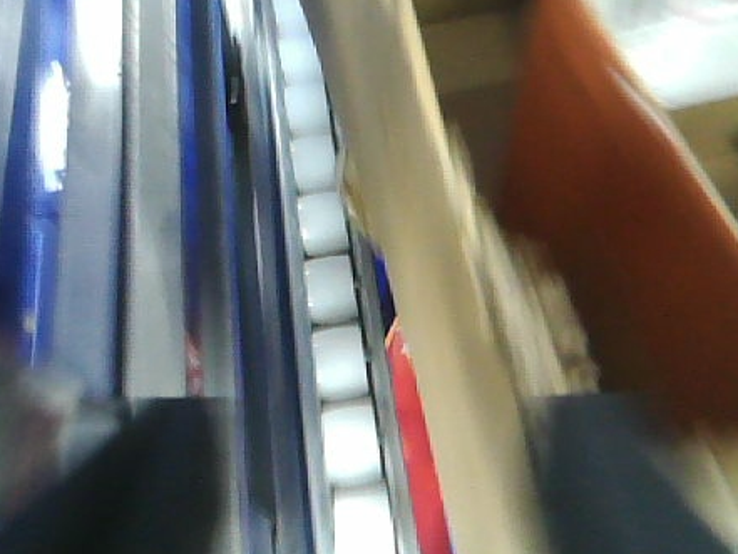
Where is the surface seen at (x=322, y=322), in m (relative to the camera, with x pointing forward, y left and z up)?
(0.380, 0.021, -0.021)

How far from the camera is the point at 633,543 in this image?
82mm

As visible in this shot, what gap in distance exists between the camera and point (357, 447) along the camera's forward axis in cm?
35.2

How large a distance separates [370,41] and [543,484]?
14.6 cm

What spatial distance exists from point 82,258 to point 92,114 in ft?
0.27

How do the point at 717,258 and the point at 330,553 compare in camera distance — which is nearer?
the point at 717,258

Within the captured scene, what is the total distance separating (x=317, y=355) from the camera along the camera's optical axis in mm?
372

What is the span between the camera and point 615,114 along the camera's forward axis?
23.6 centimetres

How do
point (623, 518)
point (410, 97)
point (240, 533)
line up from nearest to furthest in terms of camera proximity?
1. point (623, 518)
2. point (410, 97)
3. point (240, 533)

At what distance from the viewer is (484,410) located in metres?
0.18

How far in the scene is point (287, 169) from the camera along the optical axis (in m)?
0.42

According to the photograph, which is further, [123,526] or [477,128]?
[477,128]

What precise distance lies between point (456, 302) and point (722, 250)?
87mm

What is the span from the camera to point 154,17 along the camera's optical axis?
1.404 ft

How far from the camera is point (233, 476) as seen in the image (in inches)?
12.81

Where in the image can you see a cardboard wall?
(407, 251)

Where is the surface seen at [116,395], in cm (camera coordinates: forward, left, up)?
(33.2, 10.0, -4.7)

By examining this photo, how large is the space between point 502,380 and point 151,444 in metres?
0.08
